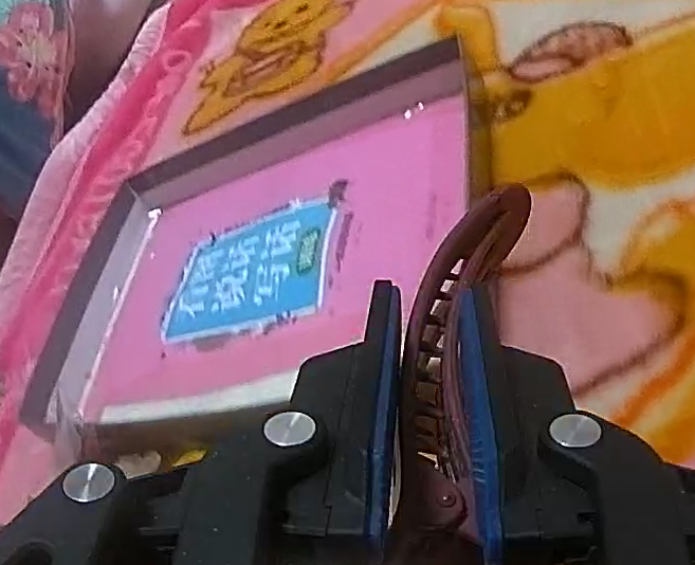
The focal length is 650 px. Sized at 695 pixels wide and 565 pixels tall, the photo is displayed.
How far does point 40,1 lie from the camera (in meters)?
0.669

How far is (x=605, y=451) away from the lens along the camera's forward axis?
72mm

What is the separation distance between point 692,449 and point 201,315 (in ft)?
0.950

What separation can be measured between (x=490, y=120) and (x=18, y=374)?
435mm

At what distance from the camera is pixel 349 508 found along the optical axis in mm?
73

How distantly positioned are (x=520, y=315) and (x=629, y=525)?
8.81 inches

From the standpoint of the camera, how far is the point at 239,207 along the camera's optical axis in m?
0.455

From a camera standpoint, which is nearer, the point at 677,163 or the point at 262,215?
the point at 677,163

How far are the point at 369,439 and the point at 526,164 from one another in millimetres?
277

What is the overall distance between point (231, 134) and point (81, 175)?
0.939 ft

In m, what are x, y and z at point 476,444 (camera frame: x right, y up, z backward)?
(0.015, -0.020, -0.078)

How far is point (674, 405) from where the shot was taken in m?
0.212

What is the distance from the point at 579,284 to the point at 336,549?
0.737 feet

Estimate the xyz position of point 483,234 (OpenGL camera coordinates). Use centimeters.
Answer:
(2.6, 0.9, -12.4)

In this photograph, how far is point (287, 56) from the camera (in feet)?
1.871

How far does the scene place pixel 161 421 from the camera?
1.000ft

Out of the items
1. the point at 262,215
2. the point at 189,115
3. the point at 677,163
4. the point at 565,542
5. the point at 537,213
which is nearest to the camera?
the point at 565,542

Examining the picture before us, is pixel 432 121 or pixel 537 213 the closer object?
pixel 537 213

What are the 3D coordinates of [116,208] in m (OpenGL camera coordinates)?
(-0.186, 0.052, -0.499)

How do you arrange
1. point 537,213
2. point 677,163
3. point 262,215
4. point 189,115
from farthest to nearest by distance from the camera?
point 189,115
point 262,215
point 537,213
point 677,163

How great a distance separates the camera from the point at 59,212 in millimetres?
641

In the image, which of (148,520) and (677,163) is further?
(677,163)

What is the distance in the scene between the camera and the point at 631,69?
0.321 meters
